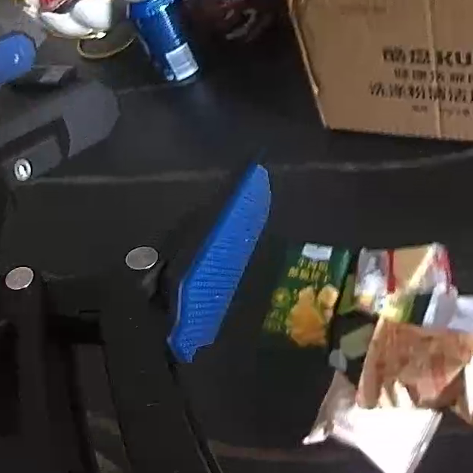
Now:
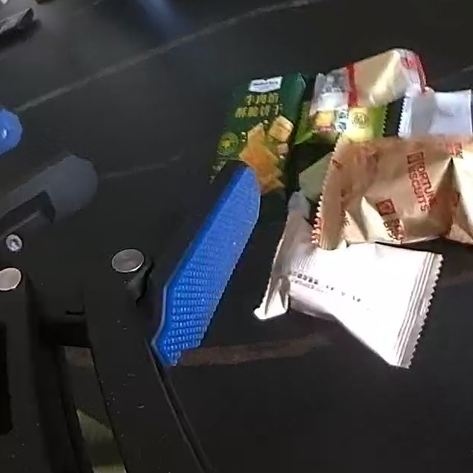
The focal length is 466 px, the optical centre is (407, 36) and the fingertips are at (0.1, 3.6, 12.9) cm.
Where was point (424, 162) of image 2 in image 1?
[444, 360]
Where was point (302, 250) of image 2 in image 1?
[343, 403]
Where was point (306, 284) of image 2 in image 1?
[344, 427]
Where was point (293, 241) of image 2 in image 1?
[336, 394]
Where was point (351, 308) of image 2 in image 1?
[371, 446]
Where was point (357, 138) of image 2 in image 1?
[390, 317]
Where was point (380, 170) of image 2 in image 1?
[410, 360]
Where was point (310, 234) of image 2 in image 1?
[351, 394]
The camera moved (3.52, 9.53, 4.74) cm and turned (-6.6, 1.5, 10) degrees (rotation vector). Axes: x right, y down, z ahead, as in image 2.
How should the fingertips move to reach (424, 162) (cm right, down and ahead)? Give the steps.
Same point in image 1: (444, 360)
Lens distortion: too large to triangulate
Depth by eye ~ 17.3 cm
Right of the camera = (x - centre x) * depth / focal length = (424 - 407) * 17.3 / 466 = 0.6 cm
Down from the camera = (y - centre y) * depth / focal length = (162 - 36) * 17.3 / 466 = 4.7 cm
Offset = (right, down, depth) - fingertips = (0.6, 4.7, 17.3) - (0.1, 3.6, 12.9) = (0.5, 1.1, 4.4) cm
Between the fingers? no
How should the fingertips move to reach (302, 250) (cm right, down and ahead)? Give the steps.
Same point in image 1: (343, 403)
Lens distortion: too large to triangulate
Depth by eye ~ 17.0 cm
Right of the camera ~ -4.2 cm
Down from the camera ~ 8.6 cm
Offset = (right, down, depth) - fingertips = (-4.2, 8.6, 17.0) - (0.1, 3.6, 12.9) = (-4.3, 5.0, 4.1) cm
Between the fingers? no
